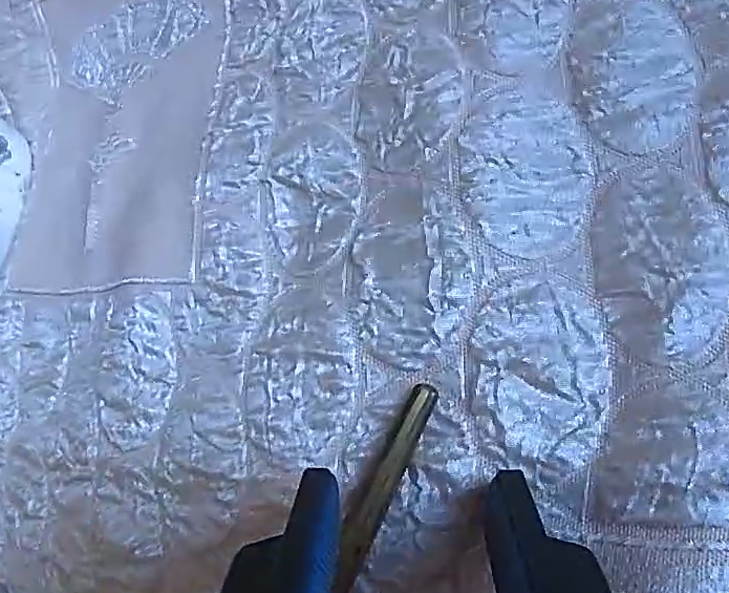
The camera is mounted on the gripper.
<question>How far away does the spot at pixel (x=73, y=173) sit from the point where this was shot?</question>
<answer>about 22.0 cm</answer>
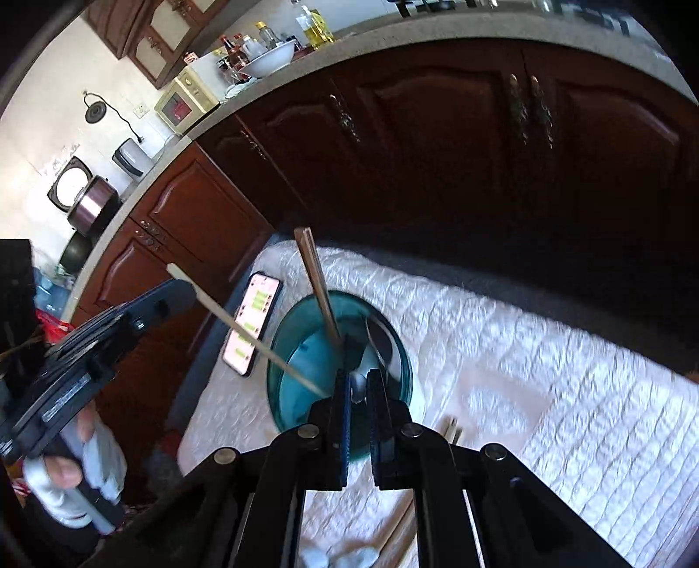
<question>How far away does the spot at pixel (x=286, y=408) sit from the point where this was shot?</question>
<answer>about 21.0 cm</answer>
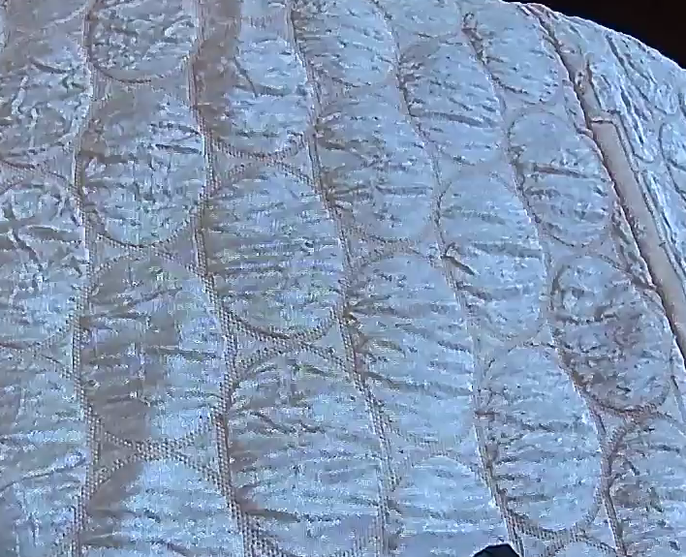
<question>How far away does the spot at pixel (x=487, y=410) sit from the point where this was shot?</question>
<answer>about 12.5 cm</answer>
